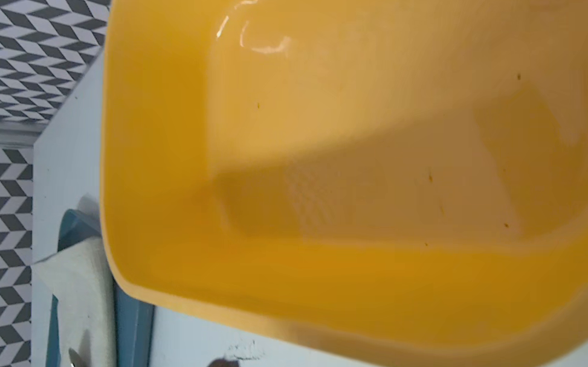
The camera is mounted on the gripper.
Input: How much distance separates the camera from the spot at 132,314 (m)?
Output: 0.332
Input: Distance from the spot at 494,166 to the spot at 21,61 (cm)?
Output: 54.0
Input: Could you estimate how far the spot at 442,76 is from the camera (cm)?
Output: 14.8
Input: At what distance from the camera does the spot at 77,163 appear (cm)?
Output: 48.6
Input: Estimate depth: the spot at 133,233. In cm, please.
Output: 21.7
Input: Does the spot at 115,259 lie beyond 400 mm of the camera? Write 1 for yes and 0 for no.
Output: 0
